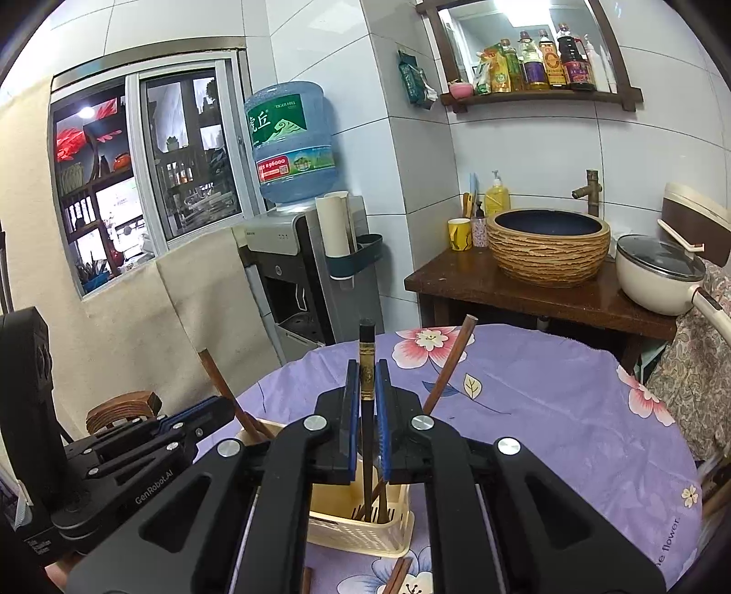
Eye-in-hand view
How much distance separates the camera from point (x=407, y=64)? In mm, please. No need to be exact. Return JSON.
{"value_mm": 663}
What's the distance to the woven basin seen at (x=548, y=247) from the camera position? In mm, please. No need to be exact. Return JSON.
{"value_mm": 531}
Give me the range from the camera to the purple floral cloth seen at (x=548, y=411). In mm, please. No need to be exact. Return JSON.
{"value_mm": 305}
